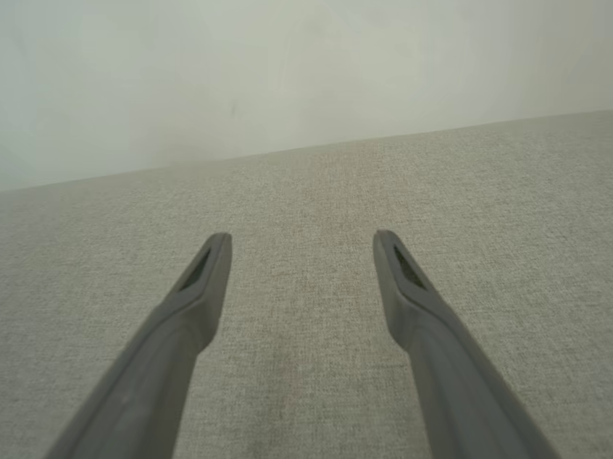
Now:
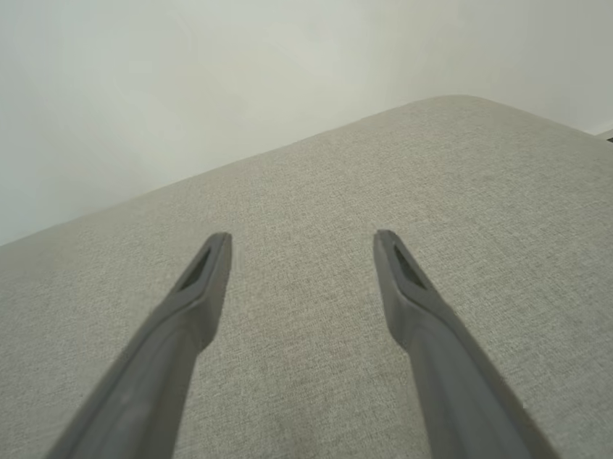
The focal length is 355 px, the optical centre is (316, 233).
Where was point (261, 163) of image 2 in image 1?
[412, 152]
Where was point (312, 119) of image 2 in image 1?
[455, 103]
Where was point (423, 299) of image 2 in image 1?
on the gripper
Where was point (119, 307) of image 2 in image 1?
[226, 337]
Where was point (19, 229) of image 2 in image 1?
[103, 162]
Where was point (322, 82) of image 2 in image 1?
[482, 58]
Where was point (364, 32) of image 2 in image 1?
[556, 5]
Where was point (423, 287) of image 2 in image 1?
on the gripper
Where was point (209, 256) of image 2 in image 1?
on the gripper
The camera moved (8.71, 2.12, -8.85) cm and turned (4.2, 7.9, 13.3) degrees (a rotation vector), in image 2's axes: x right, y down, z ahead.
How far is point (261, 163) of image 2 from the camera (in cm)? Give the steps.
In image 1: (412, 152)
Lens distortion: small
Corrected for the turn = (412, 152) rotated by (-4.2, -7.9, -13.3) degrees = (343, 167)
Parallax in x = 343 - 261 = 82 px
Pixels from centre = 343 - 316 = 27 px
Depth = (focal length * move right - pixels from centre * move ahead) / parallax = (355 * 8.71 - 27 * (-8.85)) / 82 = (3092.05 - (-238.95)) / 82 = 3331 / 82 = 40.6 cm
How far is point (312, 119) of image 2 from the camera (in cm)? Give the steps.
In image 1: (455, 103)
Lens distortion: small
Corrected for the turn = (455, 103) rotated by (-4.2, -7.9, -13.3) degrees = (371, 115)
Parallax in x = 371 - 312 = 59 px
Pixels from centre = 371 - 316 = 55 px
Depth = (focal length * move right - pixels from centre * move ahead) / parallax = (355 * 8.71 - 55 * (-8.85)) / 59 = (3092.05 - (-486.75)) / 59 = 3578.8 / 59 = 60.7 cm
